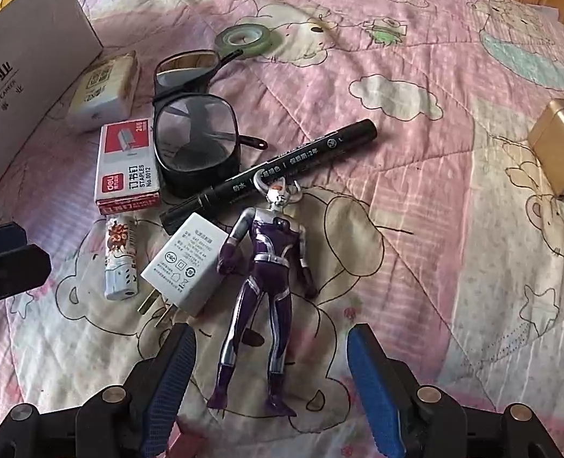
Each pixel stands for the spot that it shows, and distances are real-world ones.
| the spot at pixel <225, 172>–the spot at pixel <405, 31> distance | 0.219 meters. |
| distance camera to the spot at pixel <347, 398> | 0.132 meters. |
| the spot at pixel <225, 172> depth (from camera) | 0.184 meters. |
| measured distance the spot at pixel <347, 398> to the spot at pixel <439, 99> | 0.204 meters. |
